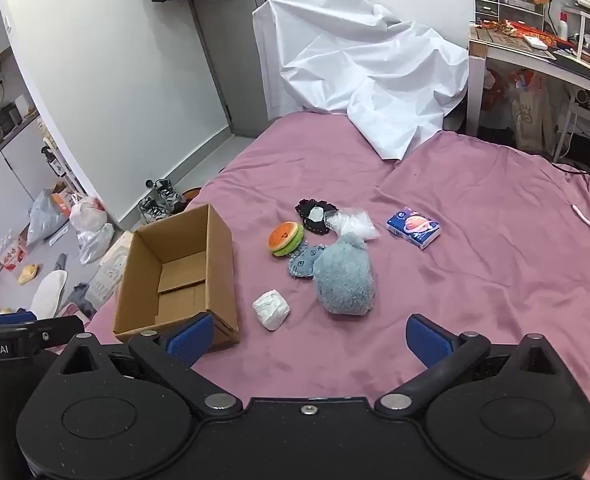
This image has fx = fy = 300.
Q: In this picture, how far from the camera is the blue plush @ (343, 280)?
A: 33.5 cm
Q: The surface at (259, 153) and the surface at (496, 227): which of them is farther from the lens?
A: The surface at (259, 153)
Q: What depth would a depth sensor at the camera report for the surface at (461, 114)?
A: 70.6 cm
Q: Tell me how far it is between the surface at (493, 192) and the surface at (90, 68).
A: 155.6 cm
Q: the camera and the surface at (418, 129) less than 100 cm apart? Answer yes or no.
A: Yes
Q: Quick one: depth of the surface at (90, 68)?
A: 95.6 cm
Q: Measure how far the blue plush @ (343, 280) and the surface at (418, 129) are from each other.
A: 43.0 cm
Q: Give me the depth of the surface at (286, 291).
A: 42.7 cm
